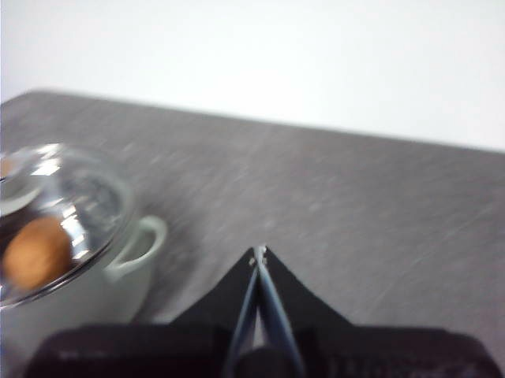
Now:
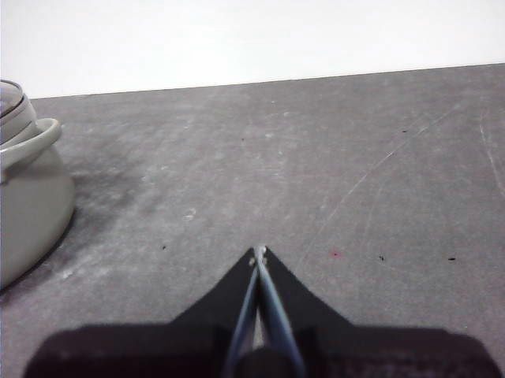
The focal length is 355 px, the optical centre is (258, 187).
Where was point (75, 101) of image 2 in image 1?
[137, 114]
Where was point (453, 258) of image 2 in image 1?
out of view
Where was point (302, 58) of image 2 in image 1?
[355, 113]
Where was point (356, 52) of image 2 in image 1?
[407, 118]
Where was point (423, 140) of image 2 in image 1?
[455, 247]
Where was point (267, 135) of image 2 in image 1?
[316, 206]
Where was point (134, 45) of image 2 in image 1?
[199, 72]
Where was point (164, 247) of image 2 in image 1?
hidden
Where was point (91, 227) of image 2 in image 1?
[168, 289]
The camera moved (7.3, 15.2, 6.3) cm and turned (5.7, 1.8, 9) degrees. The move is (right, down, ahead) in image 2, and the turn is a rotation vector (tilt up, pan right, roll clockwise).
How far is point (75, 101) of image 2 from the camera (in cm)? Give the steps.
Same point in image 1: (137, 114)
Lens distortion: small
Without the rotation = (137, 114) rotated by (-5.7, -1.8, -9) degrees = (119, 170)
Shift in y = 170 - 101 = 69 px
Pixels from centre = 170 - 187 = -17 px
Depth = (focal length * move down - pixels from centre * move ahead) / shift = (355 * 15.2 - (-17) * 6.3) / 69 = (5396 - (-107.1)) / 69 = 5503.1 / 69 = 79.8 cm
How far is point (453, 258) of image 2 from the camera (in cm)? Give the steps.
Same point in image 1: out of view, so can't triangulate
Estimated depth ≈ 28.1 cm
